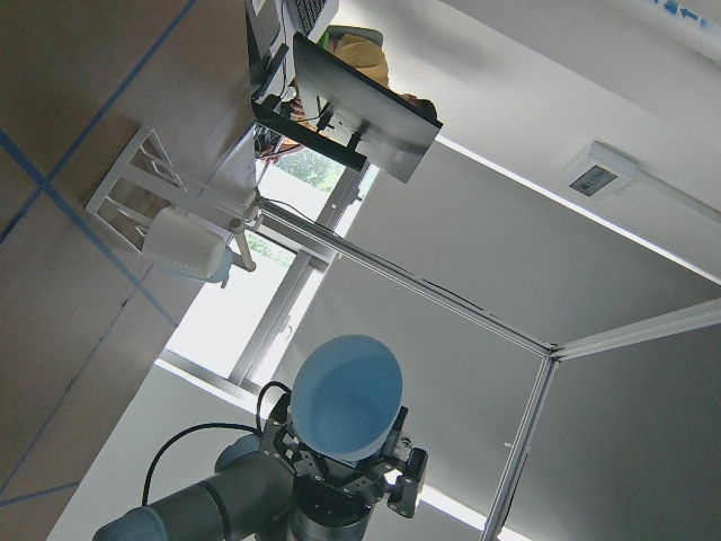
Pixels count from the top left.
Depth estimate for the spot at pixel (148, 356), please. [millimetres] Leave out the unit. 1187
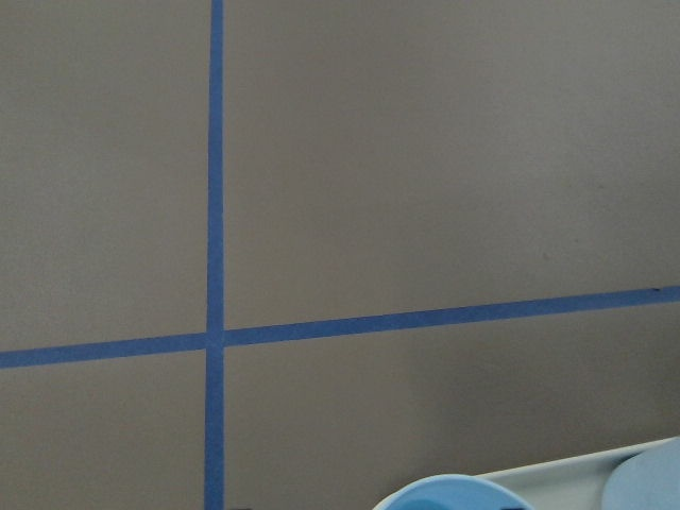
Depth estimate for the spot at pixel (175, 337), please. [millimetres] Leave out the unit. 285
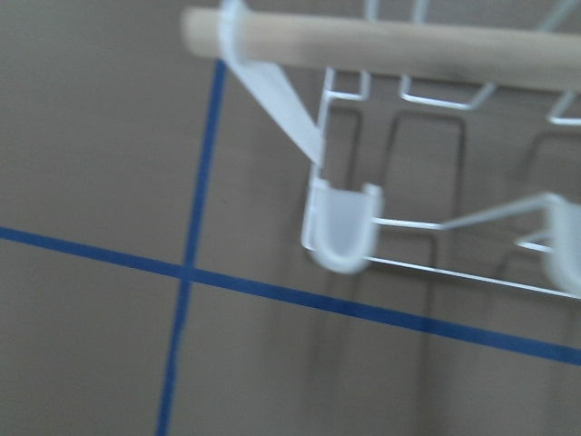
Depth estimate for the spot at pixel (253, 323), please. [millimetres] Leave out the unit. 298
